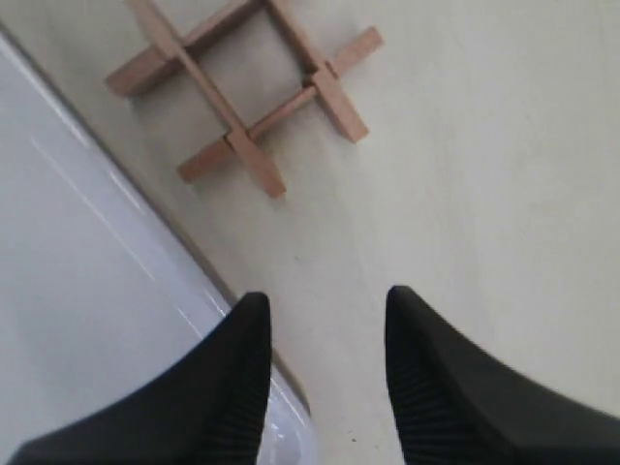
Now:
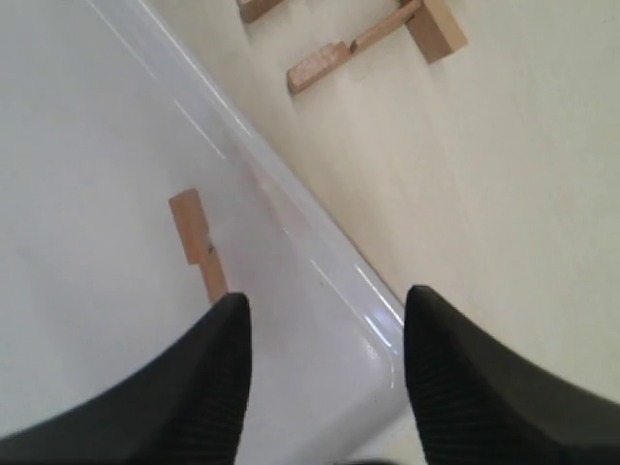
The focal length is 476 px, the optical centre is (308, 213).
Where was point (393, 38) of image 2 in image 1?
[302, 114]
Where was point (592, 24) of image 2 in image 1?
[509, 113]
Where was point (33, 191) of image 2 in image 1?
out of view
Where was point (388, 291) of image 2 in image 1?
[283, 370]
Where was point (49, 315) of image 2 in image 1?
out of view
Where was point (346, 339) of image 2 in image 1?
hidden
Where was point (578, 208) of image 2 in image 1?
[480, 294]
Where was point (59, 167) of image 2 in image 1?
out of view
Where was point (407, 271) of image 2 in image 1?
[304, 350]
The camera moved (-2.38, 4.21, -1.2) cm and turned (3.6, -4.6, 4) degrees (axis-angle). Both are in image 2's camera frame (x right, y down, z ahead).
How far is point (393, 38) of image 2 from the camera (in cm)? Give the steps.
Same point in image 1: (302, 114)
Lens distortion: small
Without the rotation = (302, 114) rotated by (-3.6, 4.6, -4) degrees = (334, 144)
Parallax in y = 144 − 38 = 106 px
Pixels from centre = 144 − 213 = -69 px
Depth = (focal length × move down − pixels from centre × move ahead) ÷ parallax = (476 × 4.21 − (-69) × (-1.2)) ÷ 106 = (2003.96 − 82.8) ÷ 106 = 1921.16 ÷ 106 = 18.1 cm
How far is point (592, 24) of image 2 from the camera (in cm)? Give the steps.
Same point in image 1: (509, 113)
Lens distortion: small
Without the rotation = (509, 113) rotated by (-3.6, 4.6, -4) degrees = (546, 125)
Parallax in y = 125 − 24 = 101 px
Pixels from centre = 125 − 213 = -88 px
Depth = (focal length × move down − pixels from centre × move ahead) ÷ parallax = (476 × 4.21 − (-88) × (-1.2)) ÷ 101 = (2003.96 − 105.6) ÷ 101 = 1898.36 ÷ 101 = 18.8 cm
